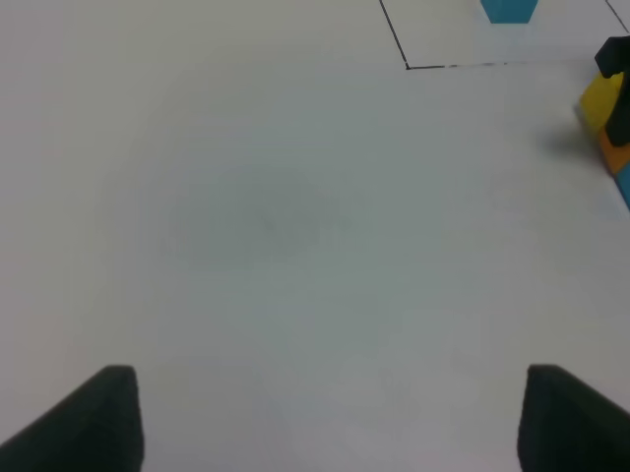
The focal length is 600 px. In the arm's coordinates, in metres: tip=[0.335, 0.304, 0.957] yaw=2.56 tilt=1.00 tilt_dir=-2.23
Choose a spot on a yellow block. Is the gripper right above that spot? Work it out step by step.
Yellow block: at (598, 100)
Spot straight below the gripper: below the picture
Error right in the picture: about 0.242 m
Error up in the picture: about 0.312 m
Picture right, in the arm's axes = (cos(yaw), sin(yaw)) = (cos(2.56), sin(2.56)) = (-0.836, 0.549)
Picture up, in the arm's axes = (-sin(yaw), cos(yaw)) = (-0.549, -0.836)
Move = error right * picture right + error up * picture up = 0.242 * (-0.836, 0.549) + 0.312 * (-0.549, -0.836) = (-0.374, -0.128) m
New position = tip + move = (0.335, 0.304) + (-0.374, -0.128) = (-0.039, 0.176) m
Distance to move = sqrt((-0.374)^2 + (-0.128)^2) = 0.395 m
Lined up (within 0.02 m)? 0.395 >= 0.02, so no
